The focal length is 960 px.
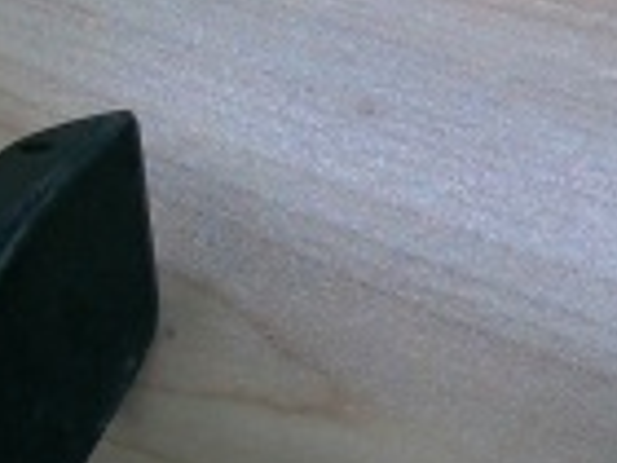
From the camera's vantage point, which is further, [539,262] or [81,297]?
[539,262]

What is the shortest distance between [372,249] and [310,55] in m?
0.03

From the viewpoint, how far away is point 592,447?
0.306 ft

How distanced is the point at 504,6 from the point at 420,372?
0.150ft

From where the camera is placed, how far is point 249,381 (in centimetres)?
10.1

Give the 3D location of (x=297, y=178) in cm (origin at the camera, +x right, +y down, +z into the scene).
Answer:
(-0.1, -0.6, 10.9)

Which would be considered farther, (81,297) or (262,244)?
(262,244)

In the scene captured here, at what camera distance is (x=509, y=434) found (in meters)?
0.10

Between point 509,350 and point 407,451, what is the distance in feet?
0.05

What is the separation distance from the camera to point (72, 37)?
0.393 ft

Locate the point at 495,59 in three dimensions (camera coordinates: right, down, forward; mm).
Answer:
(22, -20, 111)

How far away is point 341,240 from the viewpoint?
0.345 feet

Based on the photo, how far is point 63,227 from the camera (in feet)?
0.25

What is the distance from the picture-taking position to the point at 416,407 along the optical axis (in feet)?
0.32

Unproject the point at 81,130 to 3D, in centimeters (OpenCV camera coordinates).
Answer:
(-1.9, -0.9, 8.6)

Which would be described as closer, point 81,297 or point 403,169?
point 81,297

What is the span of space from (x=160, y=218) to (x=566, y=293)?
0.04 meters

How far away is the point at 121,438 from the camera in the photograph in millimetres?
101

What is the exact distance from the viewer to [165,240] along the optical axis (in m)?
0.11
